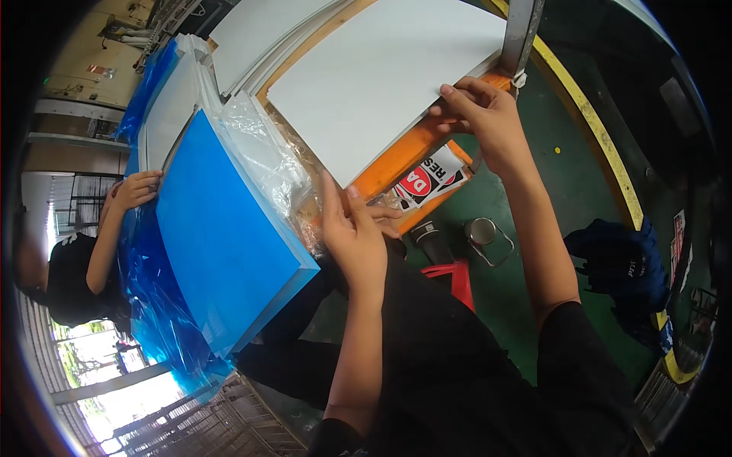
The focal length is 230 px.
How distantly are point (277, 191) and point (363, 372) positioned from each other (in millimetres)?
276

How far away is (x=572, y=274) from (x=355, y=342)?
33.6cm

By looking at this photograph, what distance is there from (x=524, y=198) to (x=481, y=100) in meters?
0.124

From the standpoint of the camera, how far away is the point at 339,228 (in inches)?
10.63

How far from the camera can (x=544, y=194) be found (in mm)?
213

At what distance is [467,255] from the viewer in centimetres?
93.0

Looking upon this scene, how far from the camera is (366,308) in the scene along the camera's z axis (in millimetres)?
279

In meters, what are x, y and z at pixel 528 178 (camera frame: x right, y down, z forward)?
(0.171, -0.062, 0.203)

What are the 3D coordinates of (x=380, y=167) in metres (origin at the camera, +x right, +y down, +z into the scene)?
(0.014, -0.090, 0.300)

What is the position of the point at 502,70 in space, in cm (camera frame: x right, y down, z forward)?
(19.1, -23.7, 23.1)

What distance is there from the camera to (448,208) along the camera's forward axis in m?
0.930

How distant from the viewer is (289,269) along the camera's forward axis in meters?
0.221

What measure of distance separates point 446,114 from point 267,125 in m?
0.261

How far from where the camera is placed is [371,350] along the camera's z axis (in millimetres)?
296

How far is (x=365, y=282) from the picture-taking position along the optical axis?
270 mm

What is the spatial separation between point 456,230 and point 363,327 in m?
0.768

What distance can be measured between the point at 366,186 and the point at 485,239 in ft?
1.984

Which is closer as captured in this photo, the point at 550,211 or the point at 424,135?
the point at 550,211

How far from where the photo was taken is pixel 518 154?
19.8 centimetres
